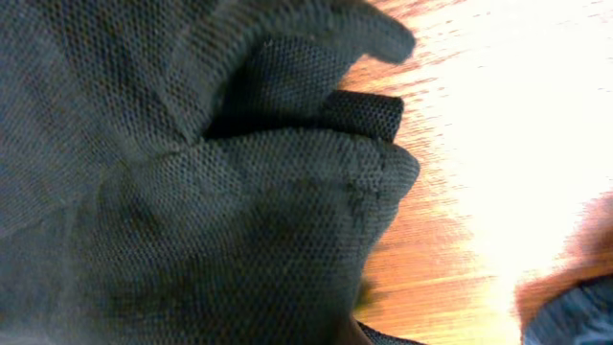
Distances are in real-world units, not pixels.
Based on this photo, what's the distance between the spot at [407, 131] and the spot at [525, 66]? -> About 3.1 centimeters.
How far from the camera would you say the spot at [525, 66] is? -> About 7.5 centimeters.
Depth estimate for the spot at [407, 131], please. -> About 8.7 centimeters.
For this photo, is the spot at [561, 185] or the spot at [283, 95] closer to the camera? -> The spot at [283, 95].
